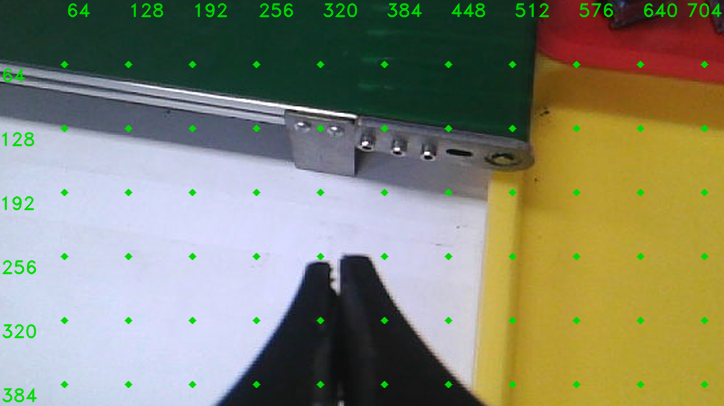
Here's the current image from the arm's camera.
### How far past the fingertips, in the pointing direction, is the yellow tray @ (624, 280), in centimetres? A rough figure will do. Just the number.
18

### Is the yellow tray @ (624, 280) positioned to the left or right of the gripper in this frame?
right

